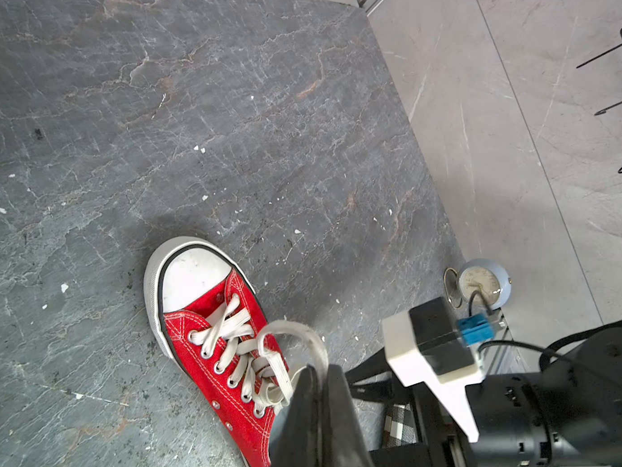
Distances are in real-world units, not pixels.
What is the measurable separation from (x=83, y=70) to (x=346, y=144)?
342mm

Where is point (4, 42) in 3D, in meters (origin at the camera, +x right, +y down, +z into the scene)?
(-0.254, -0.149, 0.253)

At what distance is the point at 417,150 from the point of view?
0.62m

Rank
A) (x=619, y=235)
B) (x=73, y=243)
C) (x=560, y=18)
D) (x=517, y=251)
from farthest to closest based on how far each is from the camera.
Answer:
(x=517, y=251), (x=619, y=235), (x=560, y=18), (x=73, y=243)

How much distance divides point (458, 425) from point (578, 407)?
0.221ft

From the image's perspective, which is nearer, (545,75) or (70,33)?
(70,33)

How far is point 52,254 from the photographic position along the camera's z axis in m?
0.25

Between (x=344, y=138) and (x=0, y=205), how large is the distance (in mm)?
405

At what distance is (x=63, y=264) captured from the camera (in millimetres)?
251

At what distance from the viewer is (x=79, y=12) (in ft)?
0.95

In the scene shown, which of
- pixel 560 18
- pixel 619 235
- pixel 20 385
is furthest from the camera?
pixel 619 235

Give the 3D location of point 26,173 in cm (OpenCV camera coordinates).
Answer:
(-22.6, -4.6, 24.7)

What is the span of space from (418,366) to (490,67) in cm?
60.1

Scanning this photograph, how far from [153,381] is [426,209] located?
51.7 centimetres

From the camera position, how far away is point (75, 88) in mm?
277

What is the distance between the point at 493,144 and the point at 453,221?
0.605 ft

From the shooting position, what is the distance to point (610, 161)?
0.48m

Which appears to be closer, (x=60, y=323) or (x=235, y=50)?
(x=60, y=323)

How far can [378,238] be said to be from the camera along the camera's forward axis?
0.49 m

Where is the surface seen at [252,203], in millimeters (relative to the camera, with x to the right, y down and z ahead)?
(-69, -36, 364)

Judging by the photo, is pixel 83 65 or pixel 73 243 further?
pixel 83 65

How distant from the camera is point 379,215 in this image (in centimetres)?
50.3

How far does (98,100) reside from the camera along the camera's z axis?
0.29 m
